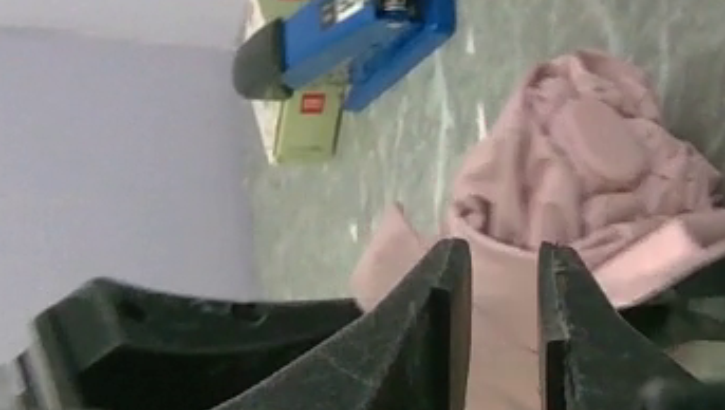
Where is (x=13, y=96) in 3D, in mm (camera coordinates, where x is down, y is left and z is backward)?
(-93, 286, -833)

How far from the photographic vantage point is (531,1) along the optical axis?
0.291 m

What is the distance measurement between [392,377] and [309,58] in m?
0.319

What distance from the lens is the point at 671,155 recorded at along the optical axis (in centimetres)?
19.2

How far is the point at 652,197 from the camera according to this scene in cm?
18.7

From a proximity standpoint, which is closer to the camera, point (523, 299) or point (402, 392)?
point (402, 392)

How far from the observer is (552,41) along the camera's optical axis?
0.907 ft

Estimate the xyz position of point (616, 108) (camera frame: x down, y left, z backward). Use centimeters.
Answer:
(-2.1, -5.7, -19.9)

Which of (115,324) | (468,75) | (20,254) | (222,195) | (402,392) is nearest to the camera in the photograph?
(402,392)

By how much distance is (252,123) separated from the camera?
2.660 feet

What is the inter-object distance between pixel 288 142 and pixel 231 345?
291mm

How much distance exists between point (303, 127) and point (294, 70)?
99 mm

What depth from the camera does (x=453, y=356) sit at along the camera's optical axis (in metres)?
0.136

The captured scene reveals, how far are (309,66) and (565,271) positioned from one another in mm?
300

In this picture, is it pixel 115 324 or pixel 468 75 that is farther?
pixel 468 75

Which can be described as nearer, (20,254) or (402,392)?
(402,392)

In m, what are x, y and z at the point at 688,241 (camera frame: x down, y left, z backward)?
(0.007, -0.061, -0.164)

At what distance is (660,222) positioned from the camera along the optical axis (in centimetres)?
17.8

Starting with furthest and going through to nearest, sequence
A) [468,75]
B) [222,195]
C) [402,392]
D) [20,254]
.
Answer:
[222,195] → [20,254] → [468,75] → [402,392]

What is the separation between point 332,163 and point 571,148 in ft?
1.154

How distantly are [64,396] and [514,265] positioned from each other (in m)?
0.100

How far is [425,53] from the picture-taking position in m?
0.381

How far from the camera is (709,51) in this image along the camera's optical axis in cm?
20.2
